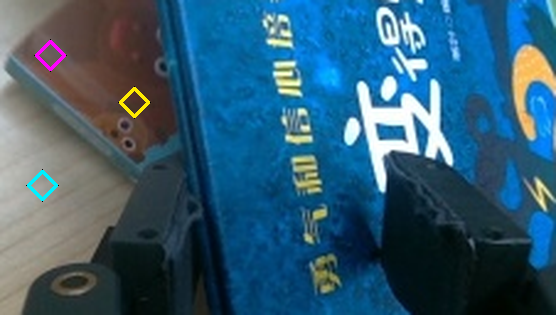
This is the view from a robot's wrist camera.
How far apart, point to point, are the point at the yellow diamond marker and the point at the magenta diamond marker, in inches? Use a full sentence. The point at the magenta diamond marker lies at a distance from the point at the yellow diamond marker of about 1.0 in.
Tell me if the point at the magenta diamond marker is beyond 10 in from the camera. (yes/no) no
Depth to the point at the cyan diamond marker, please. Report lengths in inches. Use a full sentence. In camera coordinates, the point at the cyan diamond marker has a depth of 5.8 in.
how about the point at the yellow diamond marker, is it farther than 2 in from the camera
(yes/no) yes
